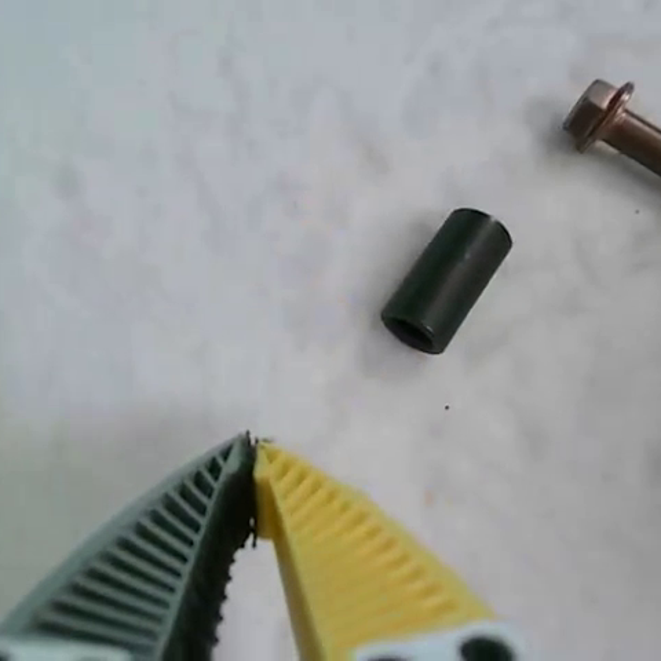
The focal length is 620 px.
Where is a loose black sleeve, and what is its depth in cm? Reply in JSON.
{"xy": [446, 280], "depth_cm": 15.5}
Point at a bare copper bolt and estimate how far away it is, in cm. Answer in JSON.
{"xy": [656, 138], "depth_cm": 17.3}
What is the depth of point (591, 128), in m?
0.172
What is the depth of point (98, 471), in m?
0.158
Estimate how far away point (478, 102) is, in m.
0.191
